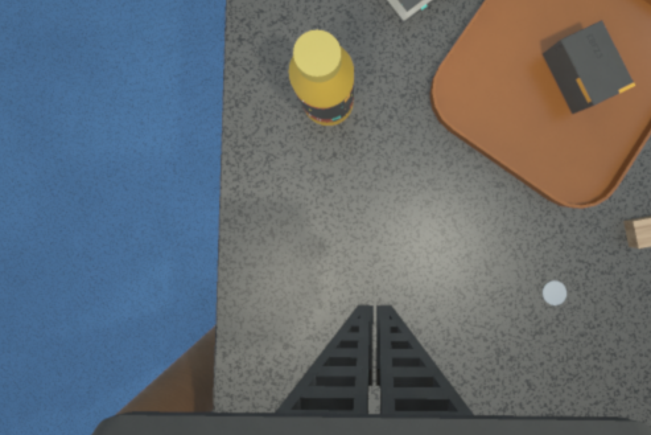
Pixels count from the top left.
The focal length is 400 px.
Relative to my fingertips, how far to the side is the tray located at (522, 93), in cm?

13.8 centimetres to the right

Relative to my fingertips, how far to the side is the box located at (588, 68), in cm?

18.3 centimetres to the right

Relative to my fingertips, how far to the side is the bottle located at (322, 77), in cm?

3.4 centimetres to the left

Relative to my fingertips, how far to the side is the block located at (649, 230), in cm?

25.0 centimetres to the right

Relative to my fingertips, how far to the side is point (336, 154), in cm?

3.6 centimetres to the left

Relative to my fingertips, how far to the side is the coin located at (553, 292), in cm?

16.5 centimetres to the right

